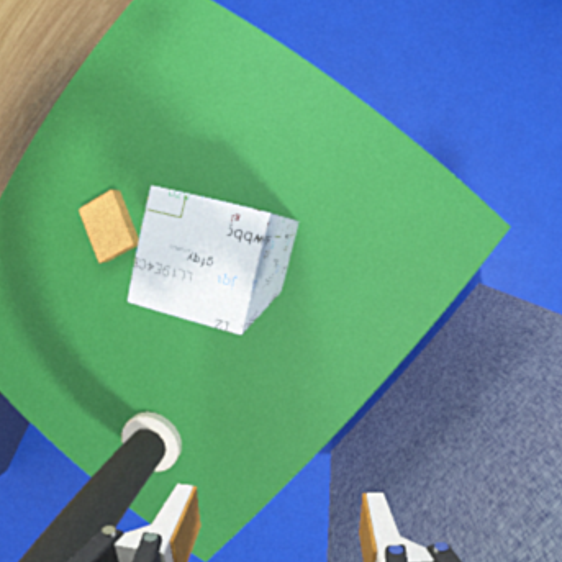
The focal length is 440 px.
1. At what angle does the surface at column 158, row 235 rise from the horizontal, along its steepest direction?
0°
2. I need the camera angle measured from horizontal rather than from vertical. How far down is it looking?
81°
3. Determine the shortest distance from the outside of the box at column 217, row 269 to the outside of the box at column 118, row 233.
10.7 cm
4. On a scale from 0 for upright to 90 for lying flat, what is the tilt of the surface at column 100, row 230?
90°
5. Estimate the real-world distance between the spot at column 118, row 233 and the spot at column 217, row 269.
29.7 cm
